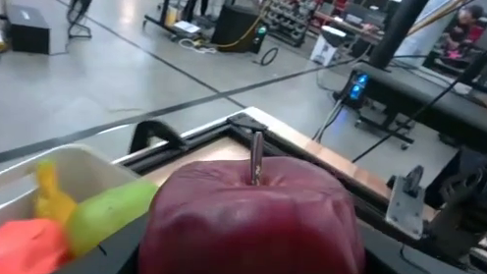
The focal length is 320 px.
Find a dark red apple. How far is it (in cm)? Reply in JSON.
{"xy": [251, 250], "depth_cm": 6.4}
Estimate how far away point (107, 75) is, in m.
2.692
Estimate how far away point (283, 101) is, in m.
3.423
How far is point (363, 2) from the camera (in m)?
3.971
